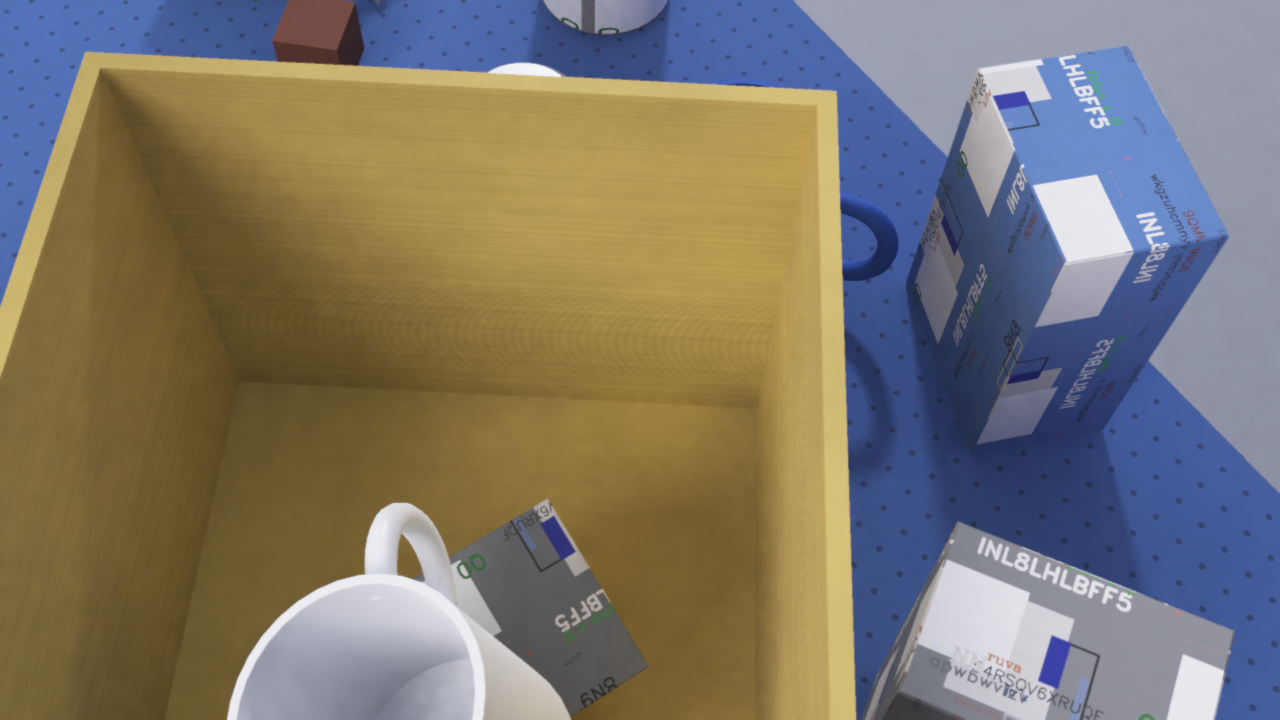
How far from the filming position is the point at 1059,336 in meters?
0.576

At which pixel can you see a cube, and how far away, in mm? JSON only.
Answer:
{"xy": [319, 33], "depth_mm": 742}

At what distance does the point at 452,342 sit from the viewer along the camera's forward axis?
630 millimetres

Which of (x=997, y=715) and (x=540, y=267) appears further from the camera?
(x=540, y=267)

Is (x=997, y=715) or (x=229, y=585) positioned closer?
(x=997, y=715)

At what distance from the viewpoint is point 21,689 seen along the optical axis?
1.468 feet

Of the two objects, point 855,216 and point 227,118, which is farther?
point 855,216

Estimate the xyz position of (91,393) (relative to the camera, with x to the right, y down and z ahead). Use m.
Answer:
(-0.191, 0.012, 0.491)

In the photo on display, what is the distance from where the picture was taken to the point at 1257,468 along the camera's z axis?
1539 millimetres

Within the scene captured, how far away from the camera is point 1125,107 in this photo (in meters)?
0.566

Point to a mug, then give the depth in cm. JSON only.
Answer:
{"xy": [389, 647], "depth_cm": 47.0}

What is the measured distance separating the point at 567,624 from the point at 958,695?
0.484 ft

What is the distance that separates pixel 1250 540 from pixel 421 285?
39.1 cm

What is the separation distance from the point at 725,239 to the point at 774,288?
40mm

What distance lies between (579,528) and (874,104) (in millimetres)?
299

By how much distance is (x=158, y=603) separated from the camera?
0.572 m

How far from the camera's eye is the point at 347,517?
0.636m

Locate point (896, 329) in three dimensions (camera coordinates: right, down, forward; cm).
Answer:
(12.7, -1.5, 69.8)

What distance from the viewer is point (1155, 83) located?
1821mm
